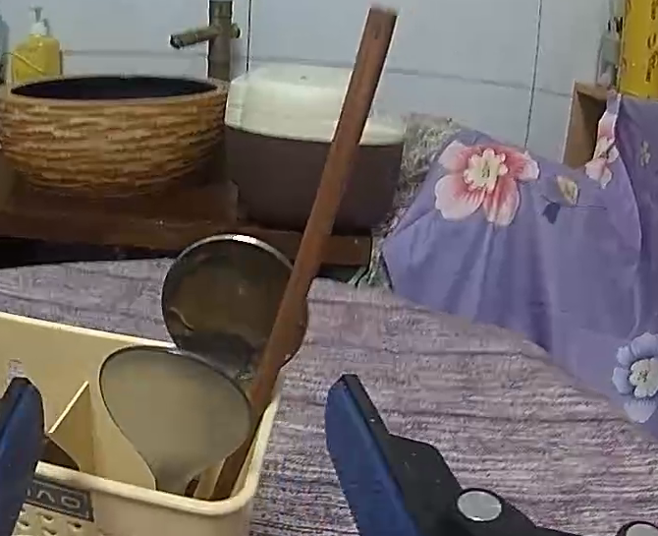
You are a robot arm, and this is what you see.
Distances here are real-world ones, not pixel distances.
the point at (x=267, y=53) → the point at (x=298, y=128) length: 50.6 centimeters
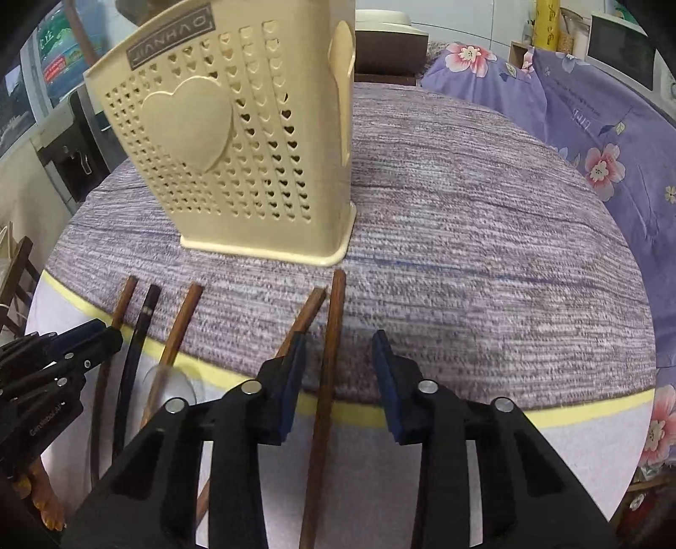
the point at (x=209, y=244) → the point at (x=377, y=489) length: 18.4 centimeters
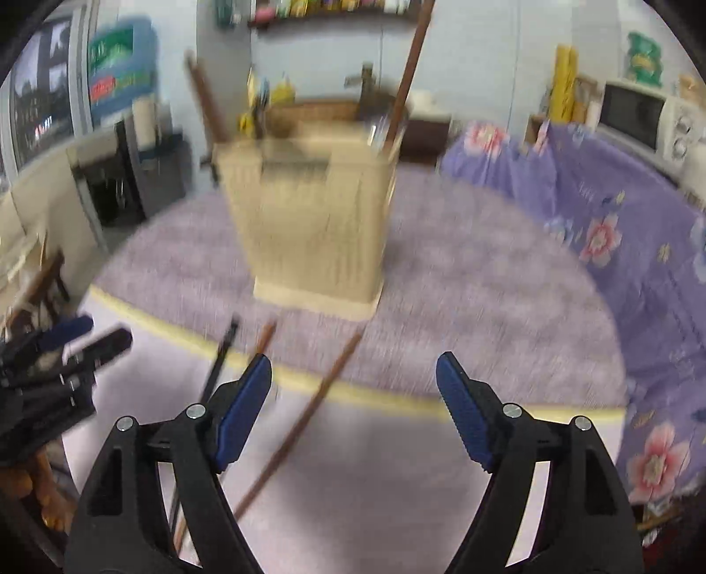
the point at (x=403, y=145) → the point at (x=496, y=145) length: 27.2 centimeters
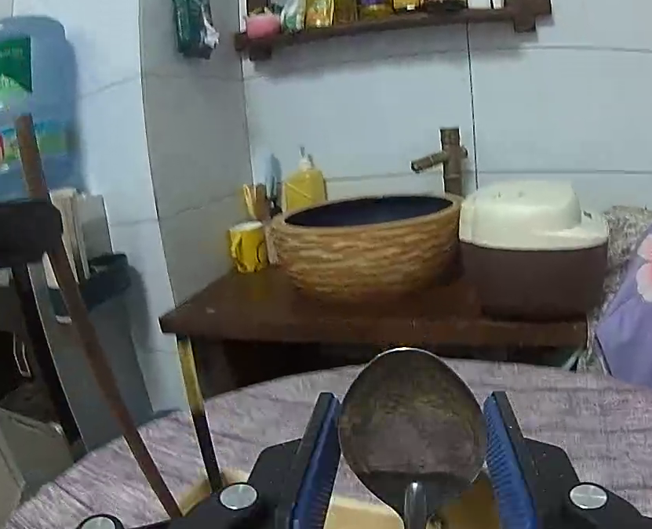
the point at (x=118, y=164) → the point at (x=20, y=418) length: 61.2 centimeters
